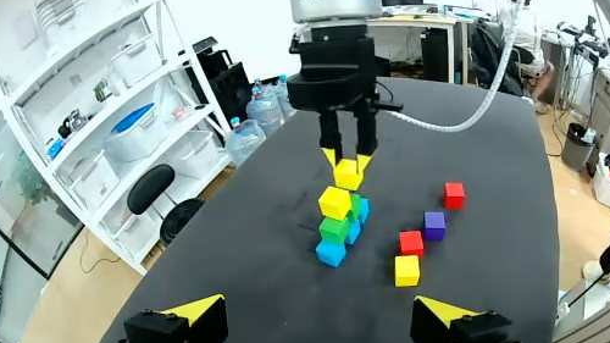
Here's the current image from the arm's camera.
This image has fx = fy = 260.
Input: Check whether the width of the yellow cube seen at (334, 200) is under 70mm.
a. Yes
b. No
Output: a.
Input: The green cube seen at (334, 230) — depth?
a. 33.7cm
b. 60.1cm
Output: a.
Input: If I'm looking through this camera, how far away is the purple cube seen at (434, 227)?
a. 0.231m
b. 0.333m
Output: b.
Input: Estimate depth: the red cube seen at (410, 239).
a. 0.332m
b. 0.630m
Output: a.
